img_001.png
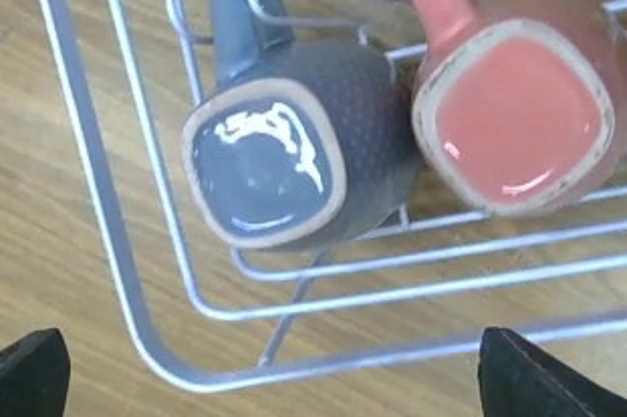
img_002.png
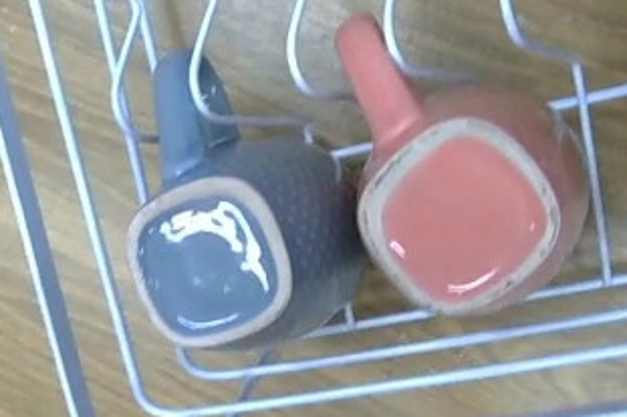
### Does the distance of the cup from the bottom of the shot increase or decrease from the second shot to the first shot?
increase

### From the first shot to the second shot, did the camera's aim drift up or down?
up

